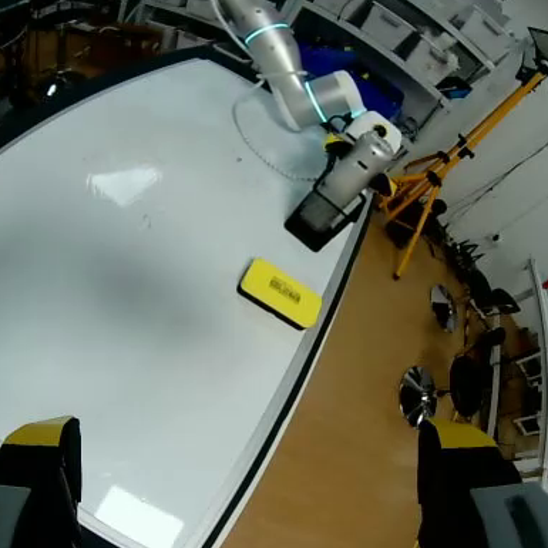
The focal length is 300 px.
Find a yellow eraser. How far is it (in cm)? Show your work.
Position in the image: (281, 295)
Endpoints: (243, 271), (317, 316)
Apparent span = sqrt((317 - 243)^2 + (316 - 271)^2) = 87 px
Actual span ≈ 11.5 cm
Distance from the camera = focal length * actual span / apparent span = 300 * 11.5 / 87 = 39.7 cm
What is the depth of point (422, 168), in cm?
195.4
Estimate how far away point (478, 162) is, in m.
1.723
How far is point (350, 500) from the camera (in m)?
1.092
